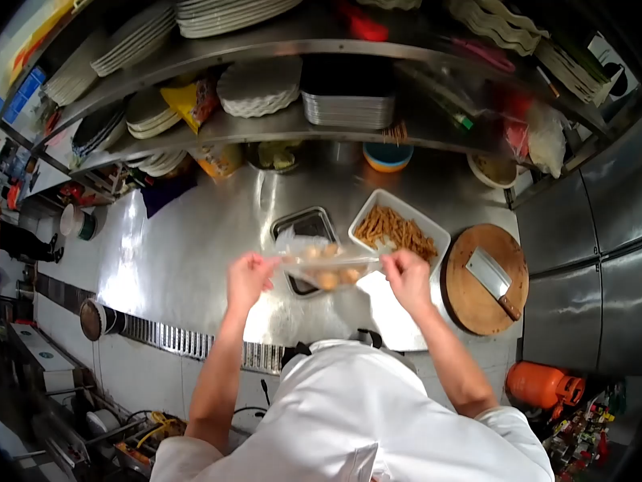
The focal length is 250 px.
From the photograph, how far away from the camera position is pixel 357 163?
2.747ft

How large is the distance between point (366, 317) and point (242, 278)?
428 mm

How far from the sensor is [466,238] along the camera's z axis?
704 millimetres

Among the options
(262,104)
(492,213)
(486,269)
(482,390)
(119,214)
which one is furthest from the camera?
(119,214)

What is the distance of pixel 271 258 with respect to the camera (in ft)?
1.55

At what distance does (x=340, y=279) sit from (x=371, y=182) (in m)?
0.44

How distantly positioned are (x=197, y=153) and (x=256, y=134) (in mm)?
305

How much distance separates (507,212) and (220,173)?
1116 millimetres

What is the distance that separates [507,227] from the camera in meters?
0.73

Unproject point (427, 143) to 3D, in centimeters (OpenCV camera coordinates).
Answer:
(24.9, -22.8, 50.8)

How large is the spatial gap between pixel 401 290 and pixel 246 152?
69.9cm

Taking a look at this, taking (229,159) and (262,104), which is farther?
(229,159)

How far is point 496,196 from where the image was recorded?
788mm

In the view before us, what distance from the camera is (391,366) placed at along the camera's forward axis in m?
0.41

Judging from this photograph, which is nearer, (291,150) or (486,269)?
(486,269)

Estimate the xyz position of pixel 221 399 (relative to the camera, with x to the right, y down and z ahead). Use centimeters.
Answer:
(-17.5, 27.9, 34.5)

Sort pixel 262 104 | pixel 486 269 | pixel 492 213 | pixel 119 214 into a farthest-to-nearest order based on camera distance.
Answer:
pixel 119 214 > pixel 492 213 > pixel 486 269 > pixel 262 104

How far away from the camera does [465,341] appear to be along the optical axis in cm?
66.4

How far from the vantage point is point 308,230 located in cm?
77.1

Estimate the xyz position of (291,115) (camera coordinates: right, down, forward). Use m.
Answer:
(-0.067, -0.290, 0.518)

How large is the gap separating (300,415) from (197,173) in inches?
35.52

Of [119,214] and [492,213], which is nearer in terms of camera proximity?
[492,213]

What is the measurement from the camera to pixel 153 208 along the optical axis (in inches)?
33.15
